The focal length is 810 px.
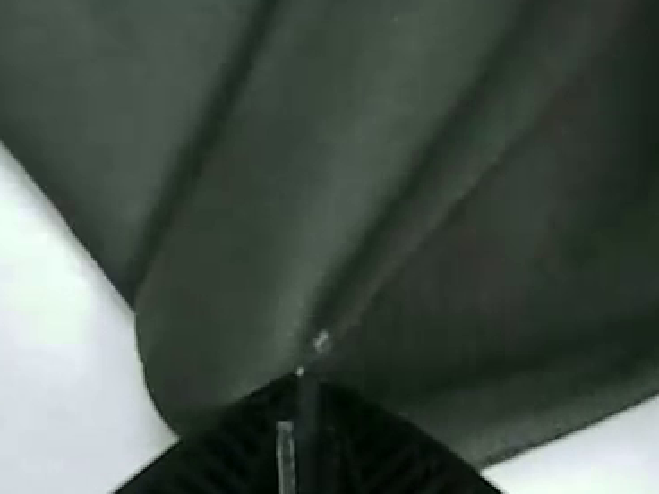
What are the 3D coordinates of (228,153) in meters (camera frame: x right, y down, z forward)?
(-0.017, -0.016, 0.136)

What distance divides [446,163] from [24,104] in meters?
0.07

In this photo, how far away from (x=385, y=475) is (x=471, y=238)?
0.04 m

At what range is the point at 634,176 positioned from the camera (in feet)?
0.42

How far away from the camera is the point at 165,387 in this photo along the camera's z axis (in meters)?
0.14

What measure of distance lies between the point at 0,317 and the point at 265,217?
5.4cm

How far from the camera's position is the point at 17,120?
0.14 m

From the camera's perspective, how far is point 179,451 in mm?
109

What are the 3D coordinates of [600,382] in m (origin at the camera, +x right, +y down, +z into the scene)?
(0.044, 0.022, 0.129)

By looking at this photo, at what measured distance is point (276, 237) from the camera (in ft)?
0.44

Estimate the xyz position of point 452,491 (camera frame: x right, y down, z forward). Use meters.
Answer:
(0.016, 0.031, 0.100)

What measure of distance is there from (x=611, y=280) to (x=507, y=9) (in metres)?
0.05

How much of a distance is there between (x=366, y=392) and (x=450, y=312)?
0.02 meters

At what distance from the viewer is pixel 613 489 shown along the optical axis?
133 mm

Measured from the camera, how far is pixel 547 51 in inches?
5.06

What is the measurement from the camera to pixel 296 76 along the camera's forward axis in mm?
133

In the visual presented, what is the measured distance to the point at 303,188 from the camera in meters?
0.13

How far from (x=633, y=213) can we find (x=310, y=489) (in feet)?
0.22
